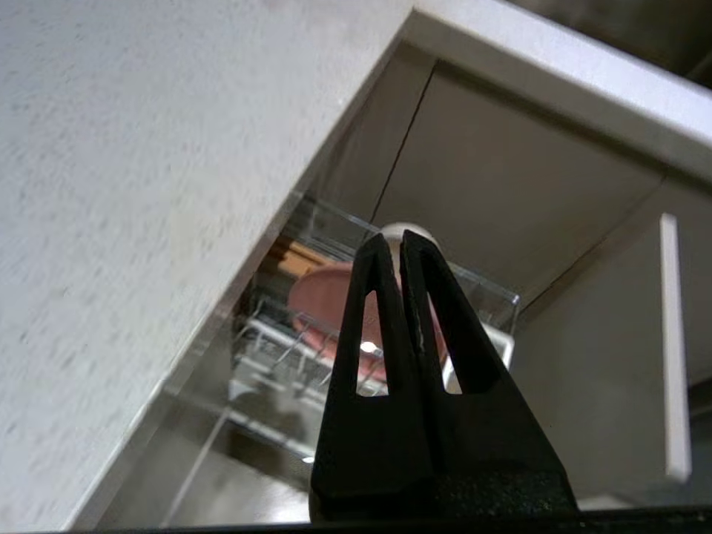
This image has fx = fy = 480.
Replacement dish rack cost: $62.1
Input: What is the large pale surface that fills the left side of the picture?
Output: It is a speckled, light-coloured countertop.
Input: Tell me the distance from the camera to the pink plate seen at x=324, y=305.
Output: 61.8cm
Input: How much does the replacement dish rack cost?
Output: $62.1
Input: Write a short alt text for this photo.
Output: A black gripper points down past a pale speckled countertop towards a dish rack in an open space below.
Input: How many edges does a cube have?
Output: 12 edges
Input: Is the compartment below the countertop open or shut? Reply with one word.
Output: Open
